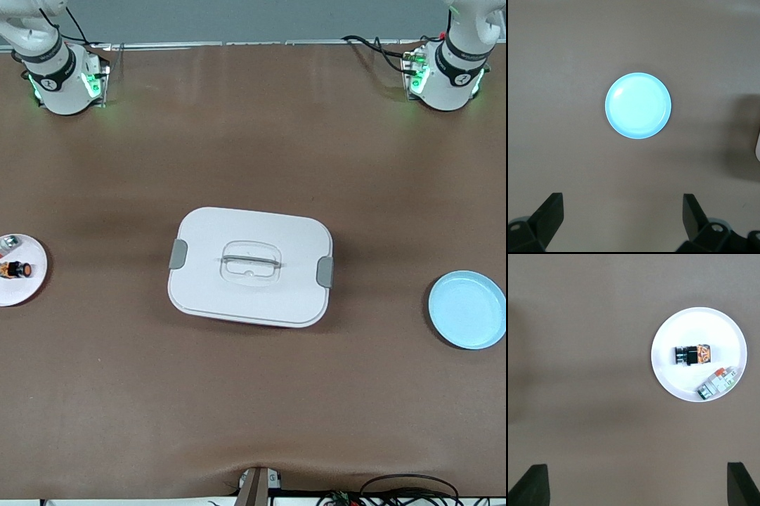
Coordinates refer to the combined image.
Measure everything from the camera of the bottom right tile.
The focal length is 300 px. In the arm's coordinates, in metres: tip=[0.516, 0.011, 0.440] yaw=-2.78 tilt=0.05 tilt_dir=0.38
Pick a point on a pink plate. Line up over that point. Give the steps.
Pink plate: pixel (672, 372)
Spot straight below the gripper: (661, 362)
Gap right in the image ≈ 0.020 m
Gap up in the image ≈ -0.019 m
Image right, in the arm's axes = (cos(yaw), sin(yaw)) = (cos(-2.78), sin(-2.78)) = (-0.935, -0.354)
Image up, in the arm's axes = (-sin(yaw), cos(yaw)) = (0.354, -0.935)
Move = gap right · image right + gap up · image up = 0.020 · (-0.935, -0.354) + (-0.019) · (0.354, -0.935) = (-0.025, 0.011) m
New position = tip + move = (0.516, 0.011) + (-0.025, 0.011) = (0.491, 0.022) m
Distance to move = √((-0.025)² + 0.011²) = 0.027 m
Lined up already (within 0.02 m)? 0.027 ≥ 0.02, so no
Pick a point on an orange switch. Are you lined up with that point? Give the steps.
Orange switch: pixel (692, 354)
Spot straight below the gripper: (661, 362)
Gap right in the image ≈ 0.059 m
Gap up in the image ≈ 0.018 m
Image right, in the arm's axes = (cos(yaw), sin(yaw)) = (cos(-2.78), sin(-2.78)) = (-0.935, -0.354)
Image up, in the arm's axes = (-sin(yaw), cos(yaw)) = (0.354, -0.935)
Move = gap right · image right + gap up · image up = 0.059 · (-0.935, -0.354) + 0.018 · (0.354, -0.935) = (-0.049, -0.038) m
New position = tip + move = (0.516, 0.011) + (-0.049, -0.038) = (0.467, -0.027) m
Distance to move = √((-0.049)² + (-0.038)²) = 0.062 m
Lined up (within 0.02 m)? 0.062 ≥ 0.02, so no
